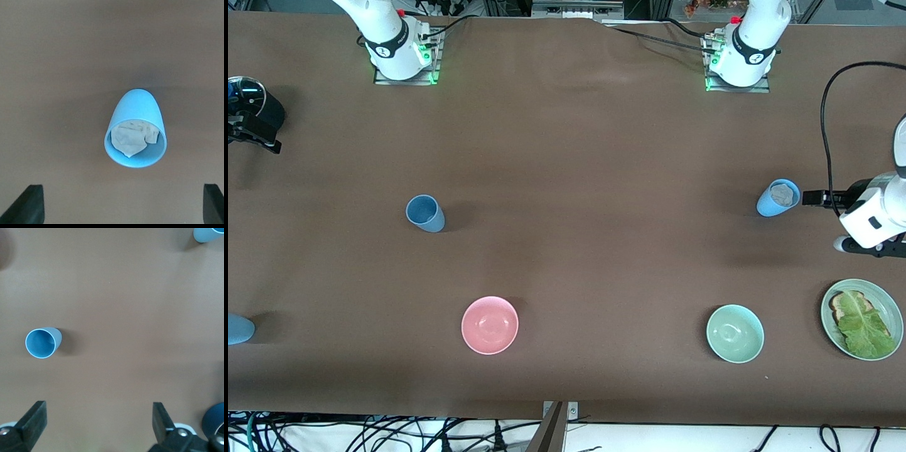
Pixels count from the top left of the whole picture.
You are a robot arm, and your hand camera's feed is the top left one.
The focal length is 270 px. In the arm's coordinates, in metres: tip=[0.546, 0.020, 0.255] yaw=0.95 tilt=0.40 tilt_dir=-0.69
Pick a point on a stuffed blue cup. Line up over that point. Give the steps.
Stuffed blue cup: at (136, 131)
Spot straight below the gripper: (138, 47)
Gap right in the picture ≈ -0.002 m
Gap up in the picture ≈ -0.091 m
Picture right, in the arm's axes = (cos(yaw), sin(yaw)) = (cos(0.95), sin(0.95)) = (0.582, 0.813)
Picture up, in the arm's axes = (-sin(yaw), cos(yaw)) = (-0.813, 0.582)
Move = gap right × picture right + gap up × picture up = -0.002 × (0.582, 0.813) + (-0.091) × (-0.813, 0.582) = (0.073, -0.055) m
New position = tip + move = (0.546, 0.020) + (0.073, -0.055) = (0.619, -0.035) m
Distance to move = √(0.073² + (-0.055)²) = 0.091 m
Lined up before the move (within 0.02 m)? 0.091 ≥ 0.02, so no
